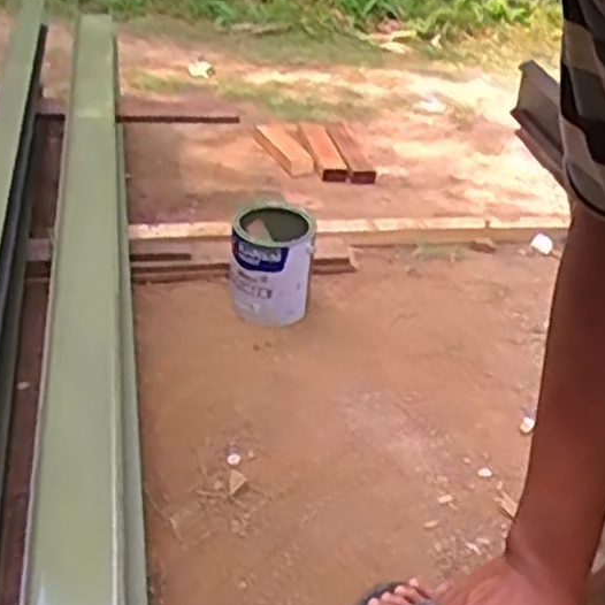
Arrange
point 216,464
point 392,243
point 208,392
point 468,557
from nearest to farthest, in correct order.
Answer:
point 468,557 → point 216,464 → point 208,392 → point 392,243

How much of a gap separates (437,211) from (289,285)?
753mm

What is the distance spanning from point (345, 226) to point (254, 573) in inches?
43.37

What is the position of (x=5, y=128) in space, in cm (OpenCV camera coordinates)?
(-60.4, -35.3, 177.1)

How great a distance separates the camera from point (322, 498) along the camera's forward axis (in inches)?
52.49

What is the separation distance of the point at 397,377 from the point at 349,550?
465 mm

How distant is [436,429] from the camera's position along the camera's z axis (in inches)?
58.80

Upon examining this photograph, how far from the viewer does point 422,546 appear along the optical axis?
125.6 centimetres

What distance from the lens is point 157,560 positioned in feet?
3.85

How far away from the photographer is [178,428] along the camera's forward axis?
1.46 meters

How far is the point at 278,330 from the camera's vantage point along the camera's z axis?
67.70 inches

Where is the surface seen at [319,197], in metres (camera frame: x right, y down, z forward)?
(0.046, -0.284, 2.331)

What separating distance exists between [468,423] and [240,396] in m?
0.41

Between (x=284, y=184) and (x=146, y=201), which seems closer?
(x=146, y=201)

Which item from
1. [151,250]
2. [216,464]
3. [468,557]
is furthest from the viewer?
[151,250]

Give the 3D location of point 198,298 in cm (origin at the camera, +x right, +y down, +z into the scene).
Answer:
(-22.2, -0.8, 182.4)

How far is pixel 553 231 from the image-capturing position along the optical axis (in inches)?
87.66

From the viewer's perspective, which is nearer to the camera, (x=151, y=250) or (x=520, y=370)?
(x=520, y=370)

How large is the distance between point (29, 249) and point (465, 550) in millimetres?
1110

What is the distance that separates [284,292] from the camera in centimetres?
166.5

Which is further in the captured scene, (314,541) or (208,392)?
(208,392)

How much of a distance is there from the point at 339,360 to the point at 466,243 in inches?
24.40

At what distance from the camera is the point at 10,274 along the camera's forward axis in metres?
1.64
